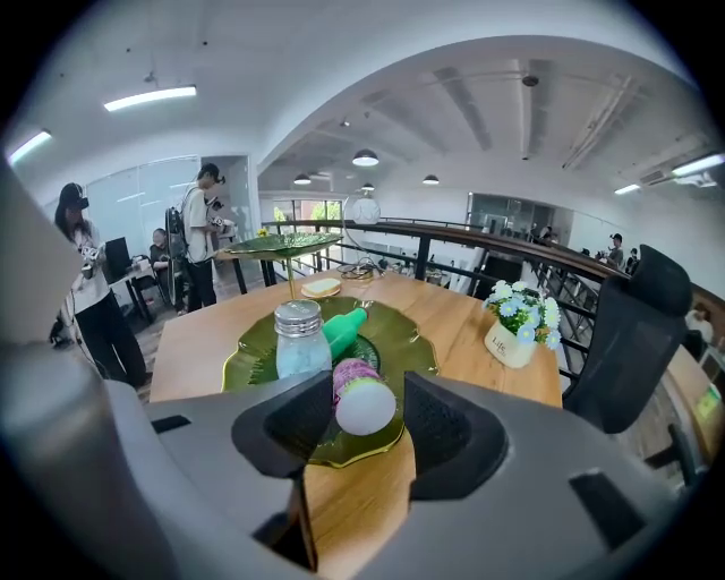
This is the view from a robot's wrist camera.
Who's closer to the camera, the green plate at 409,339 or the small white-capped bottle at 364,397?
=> The small white-capped bottle is nearer.
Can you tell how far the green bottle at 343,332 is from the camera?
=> Maybe 0.178m.
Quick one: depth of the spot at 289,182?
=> Roughly 4.467m from the viewpoint.
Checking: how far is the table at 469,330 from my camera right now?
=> Around 0.447m.
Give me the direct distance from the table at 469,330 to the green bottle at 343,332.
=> They're about 0.430m apart.
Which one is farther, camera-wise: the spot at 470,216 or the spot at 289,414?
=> The spot at 470,216 is further.
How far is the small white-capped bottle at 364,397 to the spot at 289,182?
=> I'd say 5.928m.
